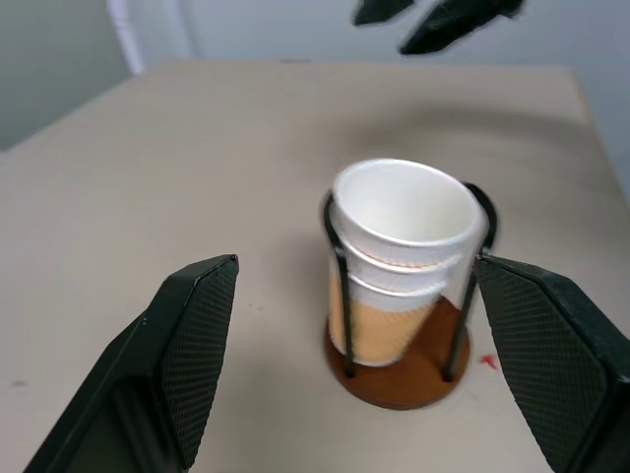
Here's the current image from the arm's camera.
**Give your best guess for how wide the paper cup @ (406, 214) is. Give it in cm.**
A gripper closing on the paper cup @ (406, 214) needs an opening of about 6.9 cm.

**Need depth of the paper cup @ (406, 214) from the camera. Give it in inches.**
In this image, the depth of the paper cup @ (406, 214) is roughly 8.9 in.

